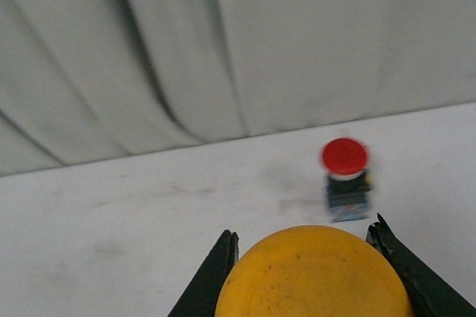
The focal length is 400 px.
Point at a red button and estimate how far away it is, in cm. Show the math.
Position in the image: (345, 155)
Edge pixels: (321, 156), (368, 156)
Size in pixels = 368 - 321 = 47 px
Physical size ≈ 3.6 cm
Distance = focal length × physical size / size in pixels = 400 × 3.6 / 47 = 30.6 cm
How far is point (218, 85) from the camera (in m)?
0.38
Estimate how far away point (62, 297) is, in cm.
36.4
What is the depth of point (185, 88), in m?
0.38
